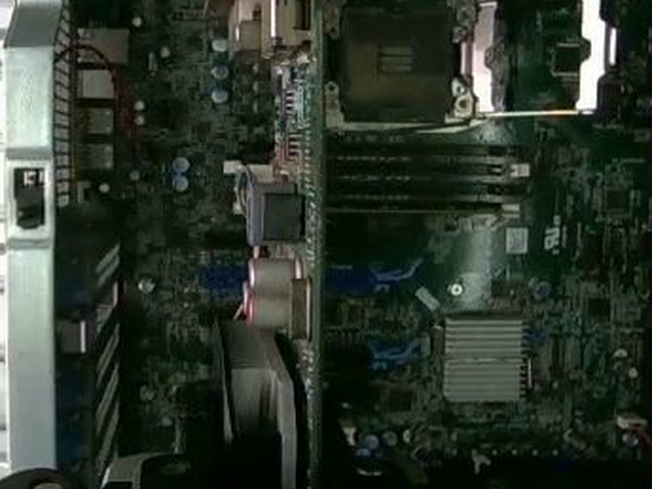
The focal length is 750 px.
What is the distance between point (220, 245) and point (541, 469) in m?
0.213

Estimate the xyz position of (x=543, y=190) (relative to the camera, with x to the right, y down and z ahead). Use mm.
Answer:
(114, -29, 417)

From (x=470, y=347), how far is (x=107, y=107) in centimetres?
22.9

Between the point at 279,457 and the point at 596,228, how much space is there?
33.9 centimetres

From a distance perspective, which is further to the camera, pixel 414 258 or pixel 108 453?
pixel 414 258

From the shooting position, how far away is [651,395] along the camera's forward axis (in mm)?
439

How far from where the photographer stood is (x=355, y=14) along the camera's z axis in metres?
0.389

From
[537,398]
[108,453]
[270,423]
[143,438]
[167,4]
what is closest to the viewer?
[270,423]

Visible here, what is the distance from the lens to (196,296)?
0.395 m

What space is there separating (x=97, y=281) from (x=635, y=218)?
0.946 ft

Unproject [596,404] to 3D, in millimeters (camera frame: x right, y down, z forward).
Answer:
(145, 86, 436)

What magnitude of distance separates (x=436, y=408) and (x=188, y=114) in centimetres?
20.7

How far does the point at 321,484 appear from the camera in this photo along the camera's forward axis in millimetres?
123

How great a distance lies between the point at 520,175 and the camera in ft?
1.302

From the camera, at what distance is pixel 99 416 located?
310 millimetres

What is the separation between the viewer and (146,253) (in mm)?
389

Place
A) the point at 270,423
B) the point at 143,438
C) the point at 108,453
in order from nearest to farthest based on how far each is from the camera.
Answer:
the point at 270,423 < the point at 108,453 < the point at 143,438

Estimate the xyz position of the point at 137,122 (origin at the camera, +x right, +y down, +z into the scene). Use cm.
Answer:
(-9.6, -6.3, 37.2)

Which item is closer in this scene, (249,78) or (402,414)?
(249,78)

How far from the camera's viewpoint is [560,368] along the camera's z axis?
1.410 ft

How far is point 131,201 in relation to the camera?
1.259 ft

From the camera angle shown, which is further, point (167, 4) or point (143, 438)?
point (143, 438)

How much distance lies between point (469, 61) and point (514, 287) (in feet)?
0.402
